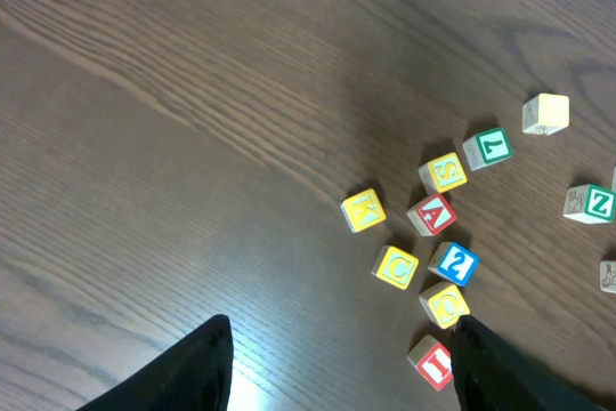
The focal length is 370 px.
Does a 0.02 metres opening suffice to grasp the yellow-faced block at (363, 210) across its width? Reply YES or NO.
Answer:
NO.
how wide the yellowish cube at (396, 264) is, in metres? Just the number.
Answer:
0.034
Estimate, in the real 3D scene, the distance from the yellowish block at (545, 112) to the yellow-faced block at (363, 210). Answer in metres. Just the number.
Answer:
0.201
